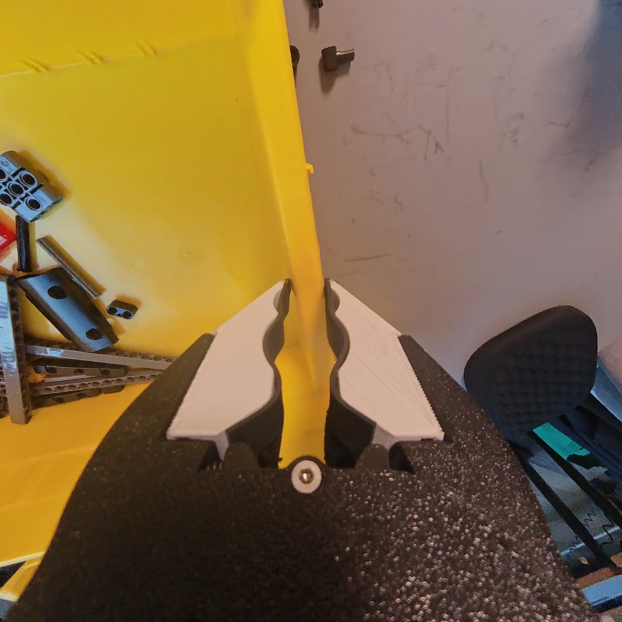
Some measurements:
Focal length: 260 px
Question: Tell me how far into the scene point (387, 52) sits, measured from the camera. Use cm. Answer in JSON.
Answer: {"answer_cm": 13.3}

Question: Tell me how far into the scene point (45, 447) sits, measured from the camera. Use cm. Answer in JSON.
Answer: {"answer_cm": 17.4}

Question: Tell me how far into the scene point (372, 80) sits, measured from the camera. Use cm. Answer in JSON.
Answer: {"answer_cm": 13.8}

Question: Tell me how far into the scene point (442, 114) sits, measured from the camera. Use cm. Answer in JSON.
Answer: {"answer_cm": 15.1}

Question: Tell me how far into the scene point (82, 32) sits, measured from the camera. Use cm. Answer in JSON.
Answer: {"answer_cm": 10.5}

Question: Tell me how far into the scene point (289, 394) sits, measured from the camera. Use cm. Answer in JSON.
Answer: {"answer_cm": 17.9}

